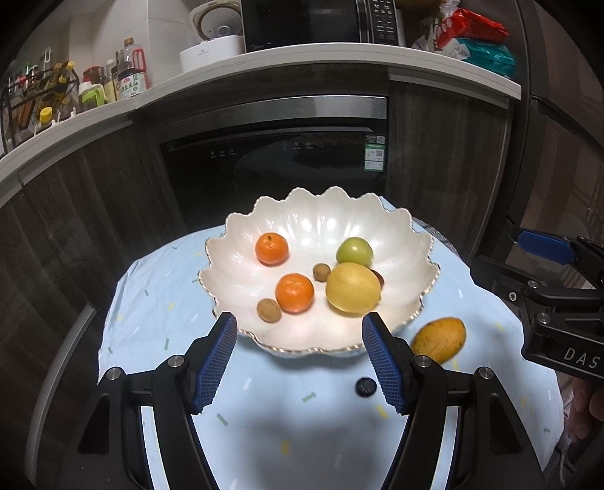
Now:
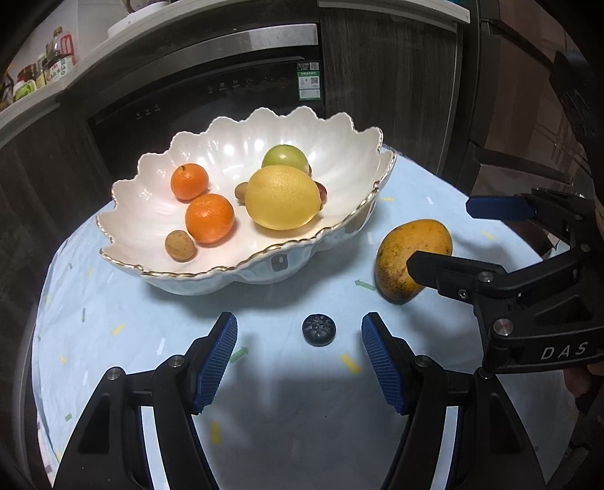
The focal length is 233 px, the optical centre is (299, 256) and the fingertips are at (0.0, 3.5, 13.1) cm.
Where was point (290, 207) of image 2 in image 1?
[360, 301]
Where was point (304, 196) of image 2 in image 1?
[371, 295]
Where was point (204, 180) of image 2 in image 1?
[285, 250]
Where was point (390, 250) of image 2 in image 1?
[421, 340]
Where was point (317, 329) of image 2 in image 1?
[365, 387]
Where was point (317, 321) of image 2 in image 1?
[366, 382]
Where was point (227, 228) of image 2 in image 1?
[308, 303]
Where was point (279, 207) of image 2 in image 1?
[353, 301]
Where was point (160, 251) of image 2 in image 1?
[249, 310]
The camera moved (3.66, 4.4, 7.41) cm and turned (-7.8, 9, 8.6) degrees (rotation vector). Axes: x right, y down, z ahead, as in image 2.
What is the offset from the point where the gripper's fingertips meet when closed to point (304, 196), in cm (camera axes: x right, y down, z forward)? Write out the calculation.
Same point in image 1: (371, 295)
Lens distortion: small
Without the rotation = (371, 295) rotated by (7.8, -9, -8.6) degrees = (334, 254)
Shift in y = 254 - 196 = 58 px
Pixels from centre = 254 - 256 = -2 px
Depth = (focal length * move down - pixels from centre * move ahead) / shift = (233 * 4.4 - (-2) * 7.41) / 58 = (1025.2 - (-14.82)) / 58 = 1040.02 / 58 = 17.9 cm
Right of the camera = (x - centre x) * depth / focal length = (304 - 299) * 17.9 / 233 = 0.4 cm
Down from the camera = (y - centre y) * depth / focal length = (196 - 256) * 17.9 / 233 = -4.6 cm
From the fingertips = (right, down, depth) - fingertips = (0.4, -4.6, 17.9) - (0.0, 3.5, 13.1) = (0.4, -8.1, 4.8) cm
Between the fingers? no
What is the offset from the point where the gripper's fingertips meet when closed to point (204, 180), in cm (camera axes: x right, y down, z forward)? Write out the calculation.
Same point in image 1: (285, 250)
Lens distortion: too large to triangulate
Estimated depth: about 24.4 cm
Right of the camera: about -11.1 cm
Down from the camera: about -8.9 cm
From the fingertips = (right, down, depth) - fingertips = (-11.1, -8.9, 24.4) - (0.0, 3.5, 13.1) = (-11.1, -12.4, 11.3) cm
Between the fingers? no
